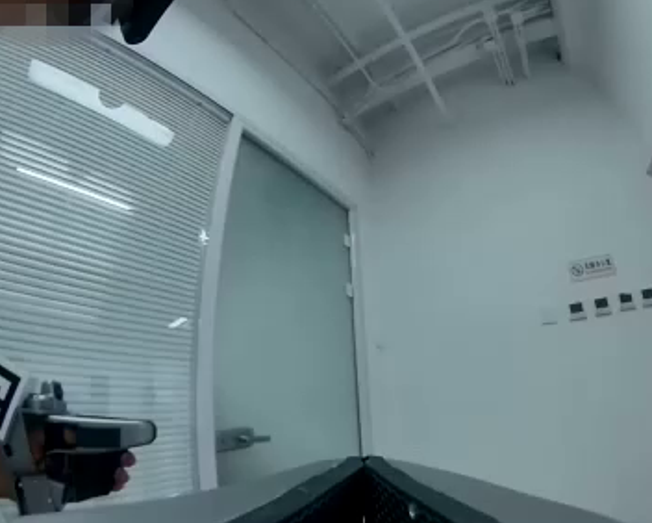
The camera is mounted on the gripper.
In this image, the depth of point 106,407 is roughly 570 millimeters.
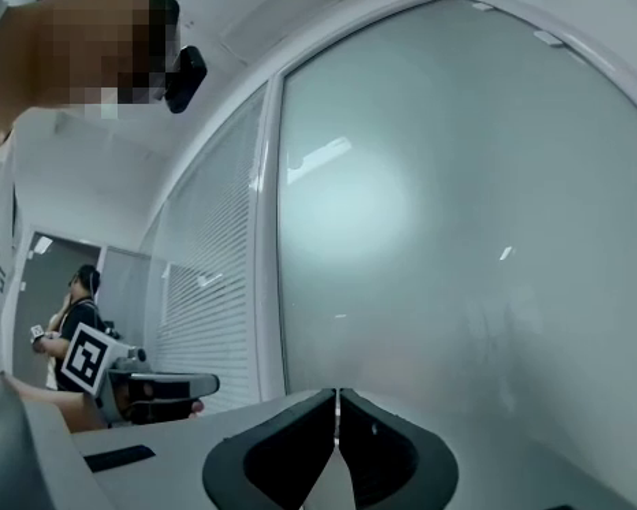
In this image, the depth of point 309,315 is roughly 383 millimeters.
